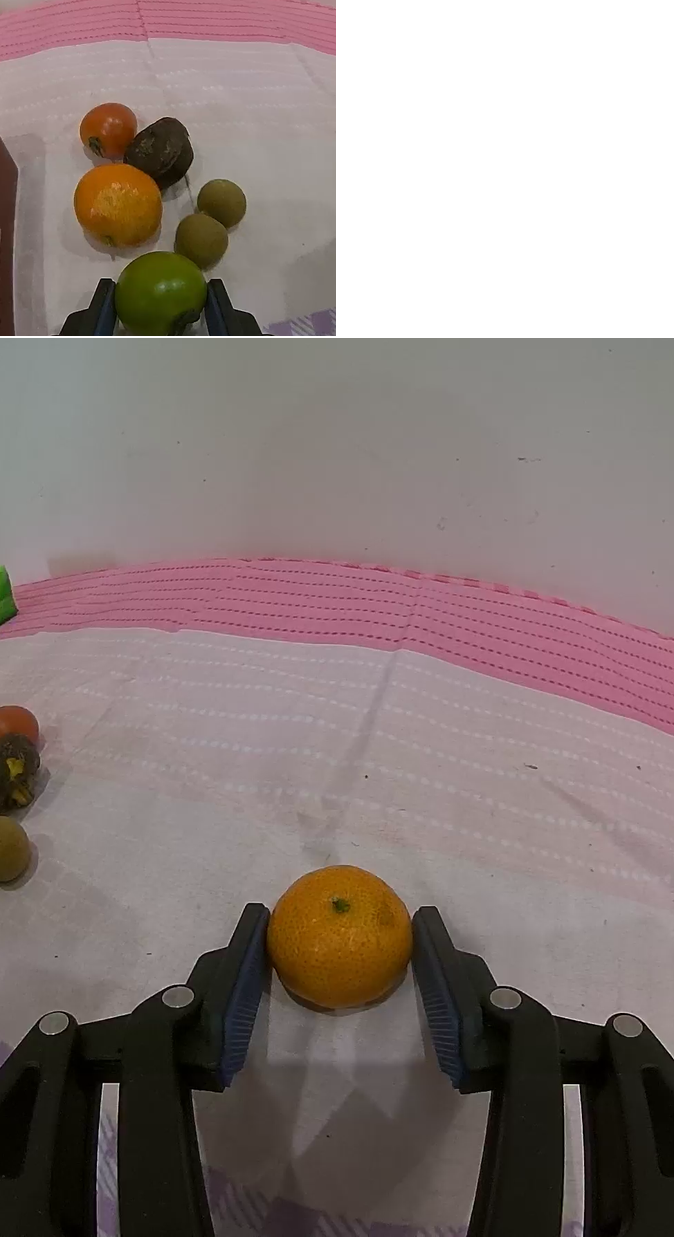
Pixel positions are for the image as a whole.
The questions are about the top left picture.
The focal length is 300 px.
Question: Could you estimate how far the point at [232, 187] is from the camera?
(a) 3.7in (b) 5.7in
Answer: (b)

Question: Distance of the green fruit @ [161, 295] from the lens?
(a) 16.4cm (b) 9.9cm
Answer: (b)

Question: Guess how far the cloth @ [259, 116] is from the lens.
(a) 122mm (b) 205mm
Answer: (b)

